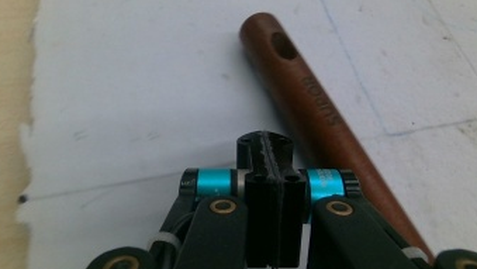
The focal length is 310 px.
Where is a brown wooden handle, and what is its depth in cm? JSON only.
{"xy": [328, 141], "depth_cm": 9.5}
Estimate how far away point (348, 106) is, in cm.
13.5
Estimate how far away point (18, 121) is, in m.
0.132
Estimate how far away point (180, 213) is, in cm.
7.6
